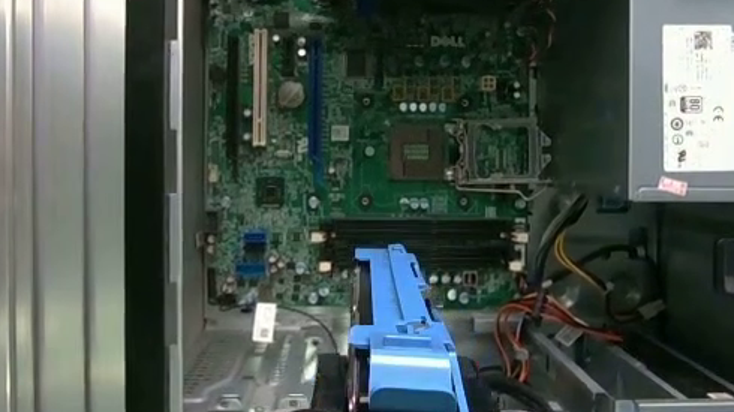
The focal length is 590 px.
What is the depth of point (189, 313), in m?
0.408
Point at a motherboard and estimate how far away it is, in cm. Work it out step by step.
Position in the image: (361, 129)
Edges: (207, 146), (547, 150)
Size in the image = sqrt((547 - 207)**2 + (150 - 146)**2) = 340 px
Physical size ~ 25.0 cm
Distance from the camera = focal length * physical size / size in the image = 590 * 25.0 / 340 = 43.4 cm
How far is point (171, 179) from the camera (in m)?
0.294
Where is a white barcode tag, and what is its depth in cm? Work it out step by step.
Position in the image: (264, 318)
Edges: (262, 342), (266, 302)
Size in the image = sqrt((266 - 262)**2 + (342 - 302)**2) = 40 px
Physical size ~ 2.6 cm
Distance from the camera = focal length * physical size / size in the image = 590 * 2.6 / 40 = 38.4 cm
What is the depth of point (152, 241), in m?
0.289
